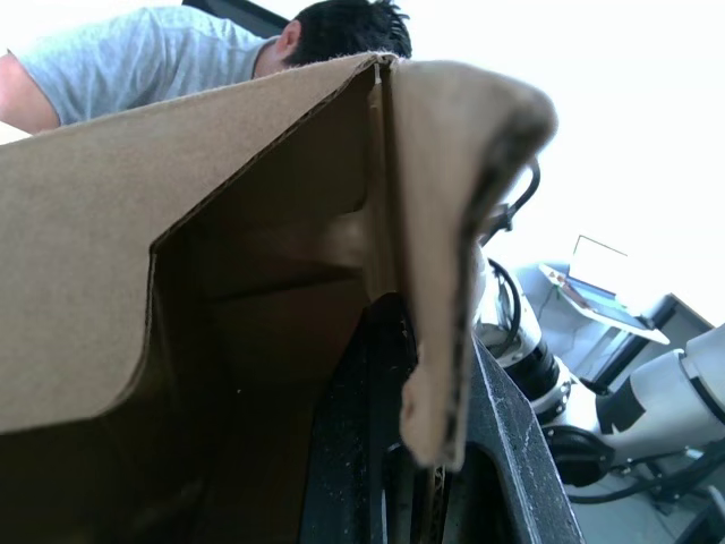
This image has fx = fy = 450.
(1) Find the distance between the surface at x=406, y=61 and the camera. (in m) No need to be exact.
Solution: 0.06
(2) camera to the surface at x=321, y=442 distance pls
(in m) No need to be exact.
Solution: 0.06
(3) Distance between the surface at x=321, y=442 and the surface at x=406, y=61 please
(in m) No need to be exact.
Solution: 0.05
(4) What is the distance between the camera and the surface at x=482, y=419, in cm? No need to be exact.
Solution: 6
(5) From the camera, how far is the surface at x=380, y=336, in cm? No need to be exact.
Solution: 8
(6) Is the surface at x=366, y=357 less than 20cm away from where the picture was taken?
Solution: Yes.
